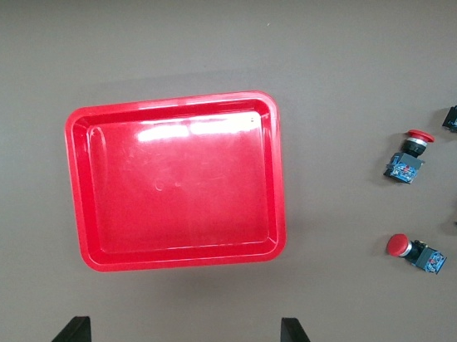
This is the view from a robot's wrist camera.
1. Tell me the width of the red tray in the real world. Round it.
Approx. 33 cm.
